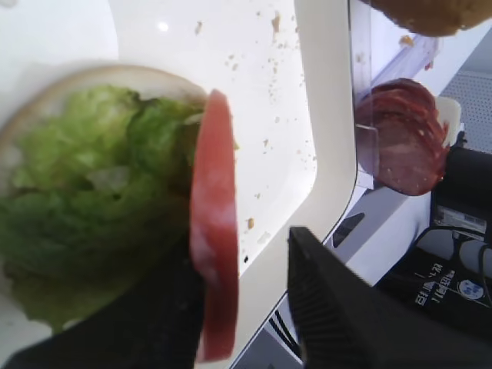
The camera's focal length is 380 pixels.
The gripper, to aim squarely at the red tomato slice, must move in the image up.
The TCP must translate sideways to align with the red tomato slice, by 0.4 inches left.
